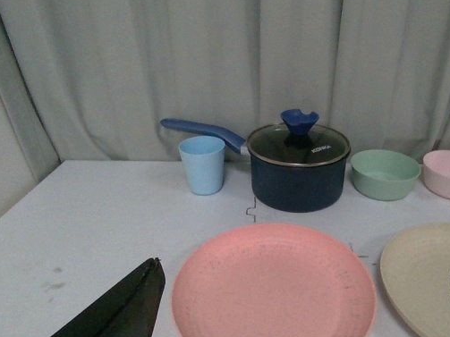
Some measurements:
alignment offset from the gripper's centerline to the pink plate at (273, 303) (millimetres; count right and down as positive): -3, 259
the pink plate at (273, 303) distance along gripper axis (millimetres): 217
